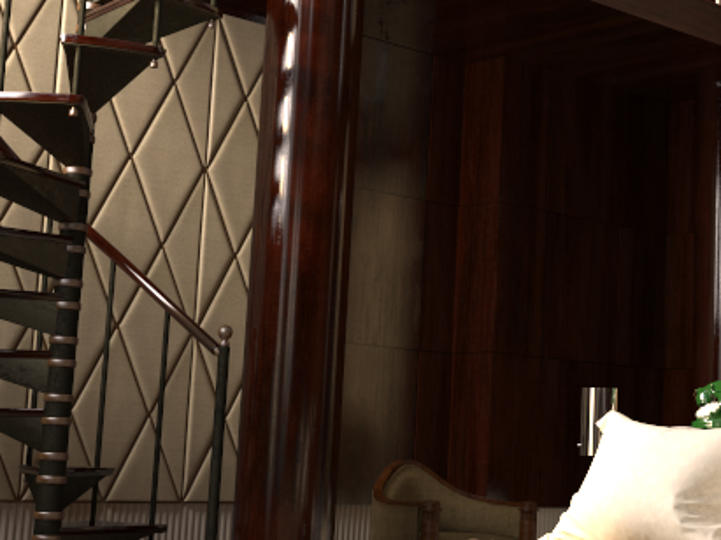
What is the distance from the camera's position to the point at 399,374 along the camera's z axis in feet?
20.3

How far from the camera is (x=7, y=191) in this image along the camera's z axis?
4.57 m

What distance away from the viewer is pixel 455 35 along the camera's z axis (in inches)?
240

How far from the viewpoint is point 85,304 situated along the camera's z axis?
5.37m

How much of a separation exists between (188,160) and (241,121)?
0.90 ft

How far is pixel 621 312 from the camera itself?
669cm

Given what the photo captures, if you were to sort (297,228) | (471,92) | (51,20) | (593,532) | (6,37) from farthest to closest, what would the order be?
1. (471,92)
2. (51,20)
3. (297,228)
4. (6,37)
5. (593,532)

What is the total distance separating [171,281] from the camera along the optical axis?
5.58m

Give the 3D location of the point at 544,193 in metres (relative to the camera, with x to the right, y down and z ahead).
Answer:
(0.77, -0.32, 6.44)

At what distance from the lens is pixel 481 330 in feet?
20.5

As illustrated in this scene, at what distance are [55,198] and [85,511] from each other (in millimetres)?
1251

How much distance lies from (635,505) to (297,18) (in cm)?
227

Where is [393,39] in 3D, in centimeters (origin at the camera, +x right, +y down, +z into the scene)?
(13, -92, 621)

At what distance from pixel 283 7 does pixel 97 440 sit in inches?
58.5

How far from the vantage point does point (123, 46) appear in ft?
14.4

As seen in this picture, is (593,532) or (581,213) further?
(581,213)

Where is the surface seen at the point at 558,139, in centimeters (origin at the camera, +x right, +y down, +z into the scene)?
(83, -55, 651)

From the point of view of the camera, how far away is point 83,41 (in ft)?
14.3

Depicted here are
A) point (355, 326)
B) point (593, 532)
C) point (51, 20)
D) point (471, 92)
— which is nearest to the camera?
point (593, 532)

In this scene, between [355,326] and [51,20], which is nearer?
[51,20]

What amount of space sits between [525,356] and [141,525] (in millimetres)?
1987

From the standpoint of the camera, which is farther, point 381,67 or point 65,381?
point 381,67

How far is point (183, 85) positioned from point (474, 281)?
1462 mm
